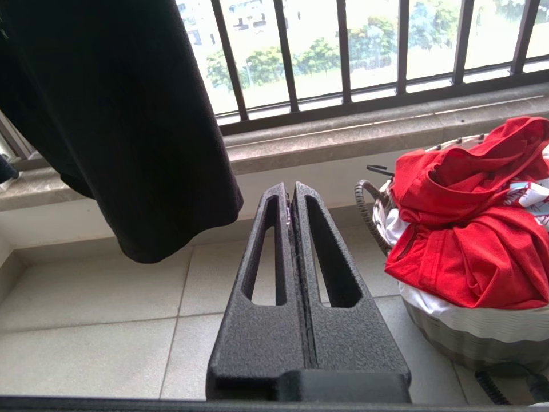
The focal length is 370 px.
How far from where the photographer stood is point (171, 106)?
301 mm

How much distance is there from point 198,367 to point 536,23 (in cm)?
109.0

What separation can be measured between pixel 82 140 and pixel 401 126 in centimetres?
76.1

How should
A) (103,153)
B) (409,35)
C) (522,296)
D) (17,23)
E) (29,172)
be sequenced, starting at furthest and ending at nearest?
1. (29,172)
2. (409,35)
3. (522,296)
4. (103,153)
5. (17,23)

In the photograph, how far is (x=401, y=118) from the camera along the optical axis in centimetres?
92.3

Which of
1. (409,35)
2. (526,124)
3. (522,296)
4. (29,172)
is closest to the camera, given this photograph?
(522,296)

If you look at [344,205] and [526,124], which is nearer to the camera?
[526,124]

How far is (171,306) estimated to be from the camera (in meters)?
0.970

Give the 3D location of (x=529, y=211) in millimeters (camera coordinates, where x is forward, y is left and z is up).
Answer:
(509, -336, -7)

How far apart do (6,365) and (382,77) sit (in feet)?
3.995

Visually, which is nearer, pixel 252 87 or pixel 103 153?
pixel 103 153

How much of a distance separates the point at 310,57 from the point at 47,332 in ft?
3.287

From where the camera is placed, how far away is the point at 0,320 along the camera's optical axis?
1044 millimetres

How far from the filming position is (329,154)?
0.903m

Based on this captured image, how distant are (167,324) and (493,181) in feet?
2.550

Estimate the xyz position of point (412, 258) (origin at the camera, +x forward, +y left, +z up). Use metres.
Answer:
(0.516, -0.186, -0.072)

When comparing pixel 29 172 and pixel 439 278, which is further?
pixel 29 172

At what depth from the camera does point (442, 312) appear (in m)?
0.467

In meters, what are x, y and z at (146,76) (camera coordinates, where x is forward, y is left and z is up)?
(0.280, 0.099, 0.100)

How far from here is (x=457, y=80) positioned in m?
0.890

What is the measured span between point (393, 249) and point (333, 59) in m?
0.527

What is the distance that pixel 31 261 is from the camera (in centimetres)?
117.8

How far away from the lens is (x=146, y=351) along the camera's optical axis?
88.2 centimetres
